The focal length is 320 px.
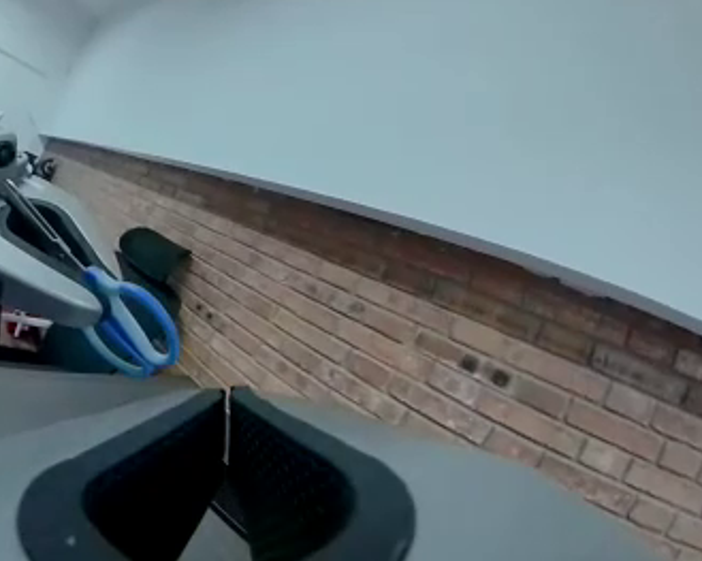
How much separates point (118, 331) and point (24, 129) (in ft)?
13.890

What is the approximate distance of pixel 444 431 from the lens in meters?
0.688

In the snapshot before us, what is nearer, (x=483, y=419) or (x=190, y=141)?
(x=483, y=419)

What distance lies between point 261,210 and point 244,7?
96.9 cm

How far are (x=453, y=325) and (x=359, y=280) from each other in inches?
9.27

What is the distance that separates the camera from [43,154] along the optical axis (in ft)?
7.259

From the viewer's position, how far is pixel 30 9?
1.551m

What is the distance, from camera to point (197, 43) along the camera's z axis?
3.730 ft

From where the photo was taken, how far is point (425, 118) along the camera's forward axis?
0.693 metres

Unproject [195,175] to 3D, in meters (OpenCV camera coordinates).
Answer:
(-0.592, -0.410, 1.117)

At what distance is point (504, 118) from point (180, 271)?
106.1 cm

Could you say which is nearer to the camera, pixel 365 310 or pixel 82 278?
pixel 82 278

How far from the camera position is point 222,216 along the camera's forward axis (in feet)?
3.343

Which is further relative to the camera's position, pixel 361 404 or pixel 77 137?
pixel 77 137

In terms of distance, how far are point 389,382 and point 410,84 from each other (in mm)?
682

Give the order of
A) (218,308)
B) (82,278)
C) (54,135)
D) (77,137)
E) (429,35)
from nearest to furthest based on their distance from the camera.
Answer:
(82,278) → (429,35) → (218,308) → (77,137) → (54,135)

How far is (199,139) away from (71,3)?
3750 millimetres

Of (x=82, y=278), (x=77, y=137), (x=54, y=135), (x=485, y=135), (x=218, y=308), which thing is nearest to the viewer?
(x=82, y=278)

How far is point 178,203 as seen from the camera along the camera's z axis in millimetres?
1123

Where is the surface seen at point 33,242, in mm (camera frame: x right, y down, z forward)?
(-194, -18, 135)

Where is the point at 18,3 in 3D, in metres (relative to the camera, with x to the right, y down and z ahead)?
(-3.253, -2.988, 1.397)

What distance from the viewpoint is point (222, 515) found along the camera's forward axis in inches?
17.05

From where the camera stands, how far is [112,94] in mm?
1423
